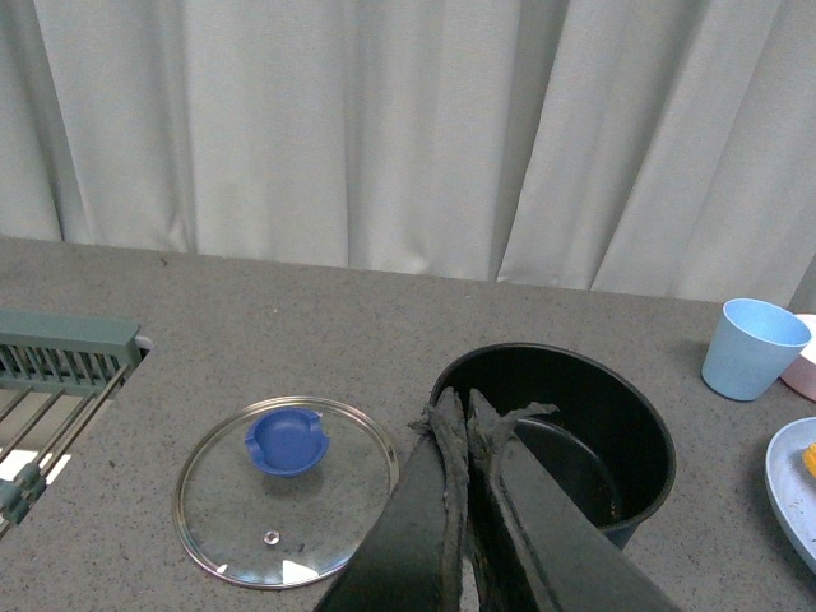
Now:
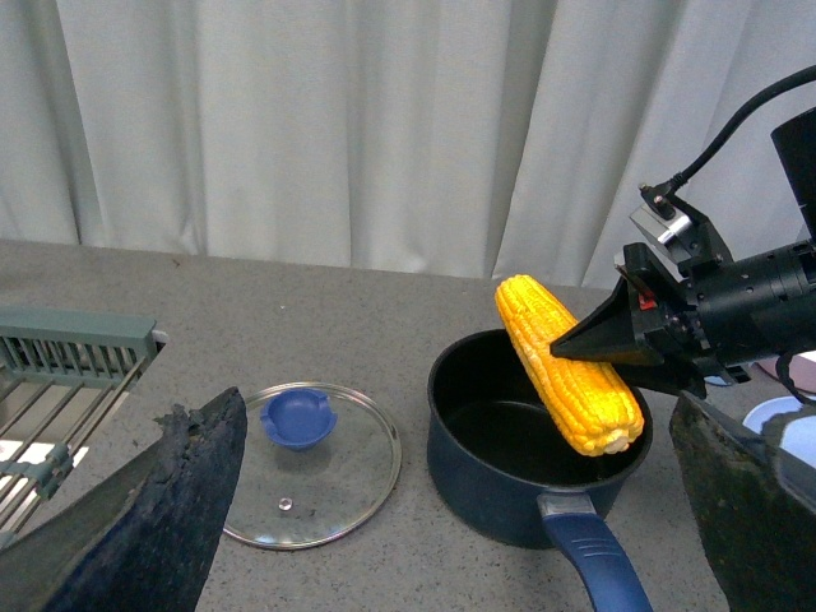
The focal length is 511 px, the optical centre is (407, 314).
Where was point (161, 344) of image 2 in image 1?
[145, 351]
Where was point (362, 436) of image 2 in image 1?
[357, 457]
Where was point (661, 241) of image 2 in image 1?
moved
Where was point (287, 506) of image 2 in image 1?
[274, 540]
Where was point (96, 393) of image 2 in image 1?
[77, 400]
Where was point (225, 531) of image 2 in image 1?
[205, 568]
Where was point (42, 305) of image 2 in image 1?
[20, 307]
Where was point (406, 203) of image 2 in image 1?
[406, 201]
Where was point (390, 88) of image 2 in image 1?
[391, 78]
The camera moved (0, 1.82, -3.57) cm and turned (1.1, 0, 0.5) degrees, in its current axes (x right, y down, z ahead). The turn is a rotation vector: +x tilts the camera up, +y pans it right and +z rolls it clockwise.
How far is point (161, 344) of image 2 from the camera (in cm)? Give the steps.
In image 1: (145, 351)
Lens distortion: small
With the camera's turn undone = (145, 351) rotated by (-1.1, 0, -0.5) degrees = (145, 363)
Shift in y = 363 - 344 = 19 px
Pixels from centre = 363 - 314 = 49 px
Depth = (focal length · move down - pixels from centre · move ahead) / shift = (511 · 1.82 - 49 · (-3.57)) / 19 = (930.02 - (-174.93)) / 19 = 1104.95 / 19 = 58.2 cm
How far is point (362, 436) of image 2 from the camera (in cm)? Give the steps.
In image 1: (357, 457)
Lens distortion: small
With the camera's turn undone = (357, 457) rotated by (-1.1, 0, -0.5) degrees = (358, 468)
Shift in y = 468 - 436 = 32 px
Pixels from centre = 468 - 314 = 154 px
Depth = (focal length · move down - pixels from centre · move ahead) / shift = (511 · 1.82 - 154 · (-3.57)) / 32 = (930.02 - (-549.78)) / 32 = 1479.8 / 32 = 46.2 cm
